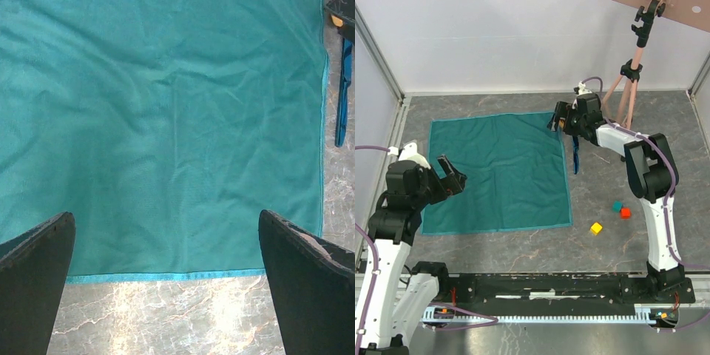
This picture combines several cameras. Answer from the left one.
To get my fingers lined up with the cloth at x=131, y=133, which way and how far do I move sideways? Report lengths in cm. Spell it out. four centimetres left
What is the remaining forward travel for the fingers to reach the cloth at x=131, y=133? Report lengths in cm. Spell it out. eighteen centimetres
